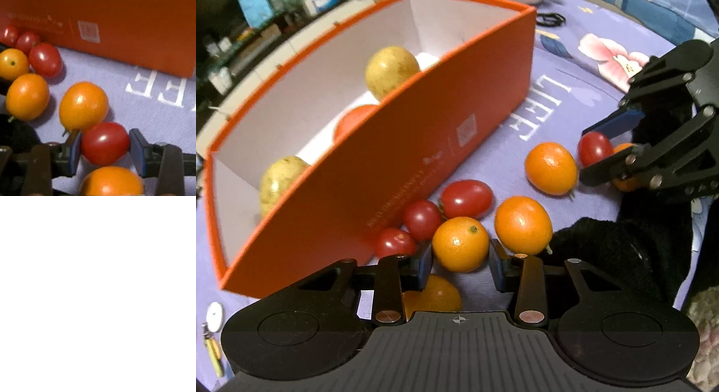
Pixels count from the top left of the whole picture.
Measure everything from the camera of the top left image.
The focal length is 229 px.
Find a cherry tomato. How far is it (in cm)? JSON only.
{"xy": [105, 144], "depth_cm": 13.1}
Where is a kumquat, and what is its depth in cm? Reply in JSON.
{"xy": [11, 64], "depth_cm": 19.9}
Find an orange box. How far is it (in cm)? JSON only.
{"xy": [96, 4], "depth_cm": 17.6}
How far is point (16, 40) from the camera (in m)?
0.236
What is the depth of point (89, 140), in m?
0.134
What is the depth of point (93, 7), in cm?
18.0
